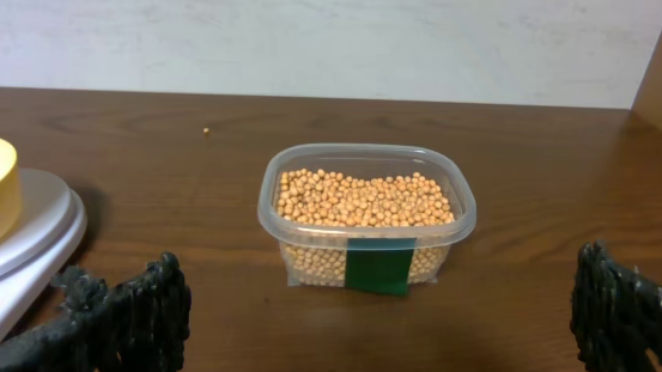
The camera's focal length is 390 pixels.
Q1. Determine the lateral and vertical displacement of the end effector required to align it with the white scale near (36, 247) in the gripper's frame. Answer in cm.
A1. left: 23.4 cm / down: 9.8 cm

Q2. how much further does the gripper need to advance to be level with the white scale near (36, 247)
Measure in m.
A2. 0.143 m

